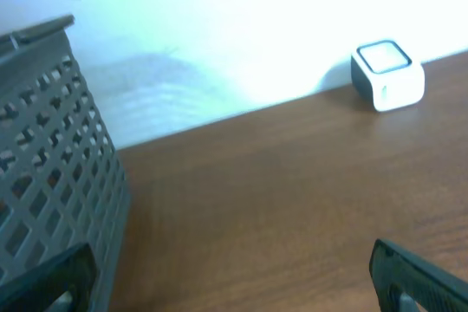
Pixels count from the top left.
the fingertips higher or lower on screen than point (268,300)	Higher
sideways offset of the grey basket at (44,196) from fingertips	Left: 6.5 in
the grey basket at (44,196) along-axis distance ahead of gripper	5.1 in
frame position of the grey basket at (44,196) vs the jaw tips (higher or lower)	Higher
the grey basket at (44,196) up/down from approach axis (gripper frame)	Down: 2.6 in
